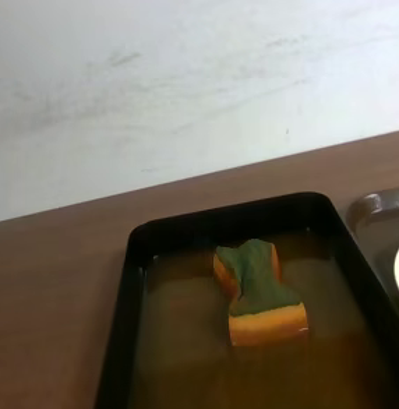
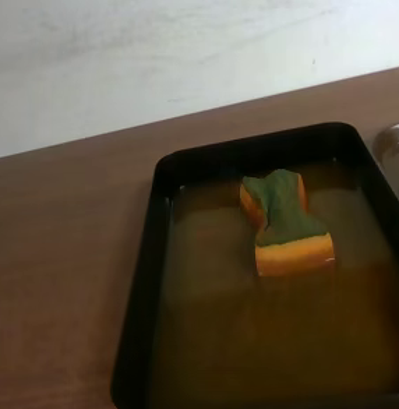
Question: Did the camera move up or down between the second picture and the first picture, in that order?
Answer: Up

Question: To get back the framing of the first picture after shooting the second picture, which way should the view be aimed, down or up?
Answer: Up

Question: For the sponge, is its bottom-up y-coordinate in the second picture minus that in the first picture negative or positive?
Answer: Positive

